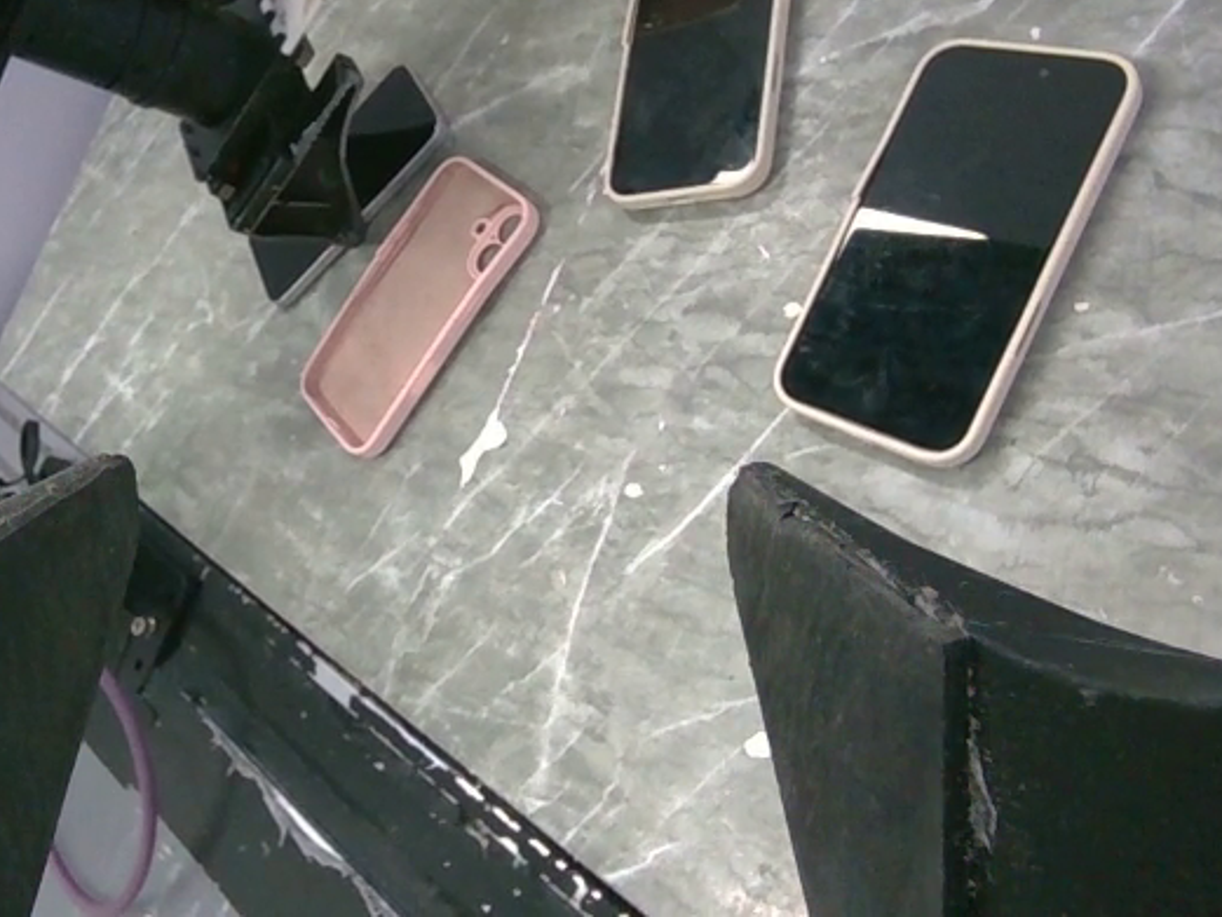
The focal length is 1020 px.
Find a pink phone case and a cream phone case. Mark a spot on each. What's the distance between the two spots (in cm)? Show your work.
Pink phone case: pixel (463, 235), depth ~ 51.9 cm
Cream phone case: pixel (836, 423), depth ~ 35.6 cm
Offset across the image ~ 15.6 cm
Depth offset = 51.9 - 35.6 = 16.3 cm
Total distance = sqrt(offset across the image**2 + depth offset**2) = sqrt(15.6**2 + 16.3**2) = 22.6 cm
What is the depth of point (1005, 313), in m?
0.333
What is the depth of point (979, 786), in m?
0.075
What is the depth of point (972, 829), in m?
0.077
